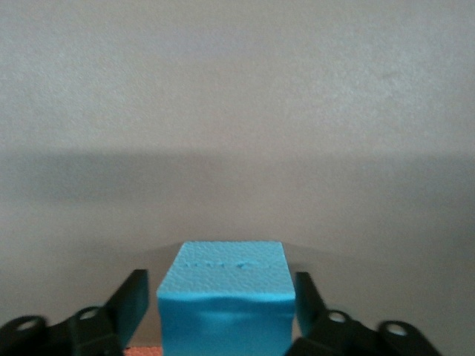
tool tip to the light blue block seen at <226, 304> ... 4 cm
